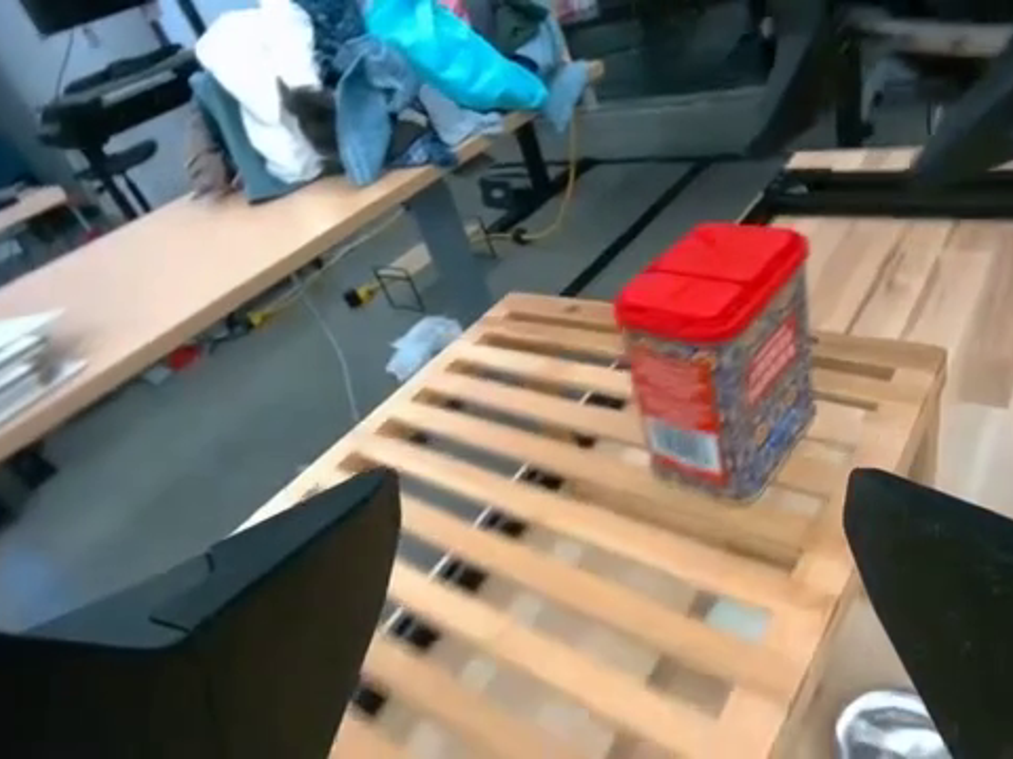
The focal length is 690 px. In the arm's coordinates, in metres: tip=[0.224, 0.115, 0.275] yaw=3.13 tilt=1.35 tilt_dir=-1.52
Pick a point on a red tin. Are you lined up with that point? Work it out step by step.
Red tin: at (720, 361)
Spot straight below the gripper: below the picture
Error right in the picture ≈ 0.029 m
Error up in the picture ≈ 0.103 m
Picture right, in the arm's axes = (cos(yaw), sin(yaw)) = (cos(3.13), sin(3.13)) = (-1.000, 0.012)
Picture up, in the arm's axes = (-sin(yaw), cos(yaw)) = (-0.012, -1.000)
Move = error right × picture right + error up × picture up = 0.029 × (-1.000, 0.012) + 0.103 × (-0.012, -1.000) = (-0.030, -0.103) m
Goal = tip + move = (0.224, 0.115) + (-0.030, -0.103) = (0.194, 0.012) m
Length of the move = √((-0.030)² + (-0.103)²) = 0.107 m
Lined up (within 0.02 m)? 0.107 ≥ 0.02, so no
